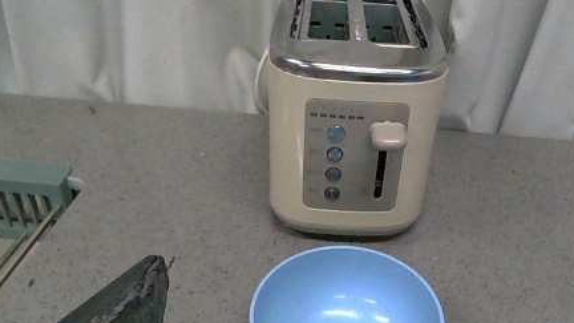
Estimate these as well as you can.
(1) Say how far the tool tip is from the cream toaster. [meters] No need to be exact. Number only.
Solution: 0.33
